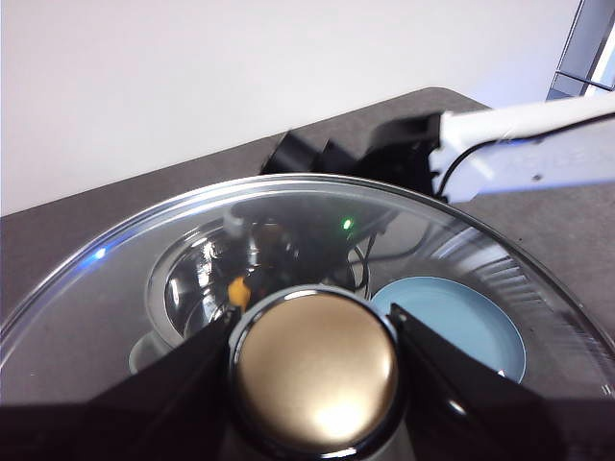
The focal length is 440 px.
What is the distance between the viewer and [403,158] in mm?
350

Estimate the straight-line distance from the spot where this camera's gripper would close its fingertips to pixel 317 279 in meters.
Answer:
0.086

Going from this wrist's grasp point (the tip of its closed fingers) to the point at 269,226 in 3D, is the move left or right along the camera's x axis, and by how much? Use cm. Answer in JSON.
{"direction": "left", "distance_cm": 2.1}

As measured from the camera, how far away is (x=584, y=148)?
322 millimetres

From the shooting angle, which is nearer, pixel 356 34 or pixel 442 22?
pixel 356 34

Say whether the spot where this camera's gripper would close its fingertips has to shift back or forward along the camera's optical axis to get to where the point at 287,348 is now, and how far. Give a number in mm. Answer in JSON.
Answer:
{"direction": "back", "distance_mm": 31}

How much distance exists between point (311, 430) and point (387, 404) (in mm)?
18

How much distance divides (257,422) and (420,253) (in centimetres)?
13.3

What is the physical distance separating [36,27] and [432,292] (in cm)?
70.3

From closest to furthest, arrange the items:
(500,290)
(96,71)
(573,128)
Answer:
(500,290) → (573,128) → (96,71)

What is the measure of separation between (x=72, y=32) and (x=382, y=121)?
26.15 inches

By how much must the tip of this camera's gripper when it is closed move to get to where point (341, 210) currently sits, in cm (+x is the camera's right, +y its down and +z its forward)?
(1.3, -3.7, 7.9)

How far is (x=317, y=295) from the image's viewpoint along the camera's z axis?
0.361 ft

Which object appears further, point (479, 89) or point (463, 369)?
point (479, 89)

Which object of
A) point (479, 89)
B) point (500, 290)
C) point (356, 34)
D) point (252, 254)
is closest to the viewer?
point (500, 290)

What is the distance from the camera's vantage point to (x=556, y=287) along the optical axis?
0.574ft

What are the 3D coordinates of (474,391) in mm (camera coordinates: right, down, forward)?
(30, 30, 82)

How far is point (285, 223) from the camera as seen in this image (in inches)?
8.29

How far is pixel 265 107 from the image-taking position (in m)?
0.960

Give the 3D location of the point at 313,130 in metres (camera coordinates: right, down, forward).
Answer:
(-0.002, -0.239, 1.030)

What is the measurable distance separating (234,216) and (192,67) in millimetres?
709

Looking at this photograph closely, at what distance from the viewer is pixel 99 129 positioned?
2.588 feet

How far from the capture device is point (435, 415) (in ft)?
0.303

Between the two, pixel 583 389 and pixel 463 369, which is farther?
pixel 583 389

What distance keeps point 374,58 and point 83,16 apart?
2.073 feet

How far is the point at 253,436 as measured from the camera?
9.3cm

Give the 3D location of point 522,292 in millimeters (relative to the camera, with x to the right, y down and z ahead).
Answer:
(86, 26, 182)
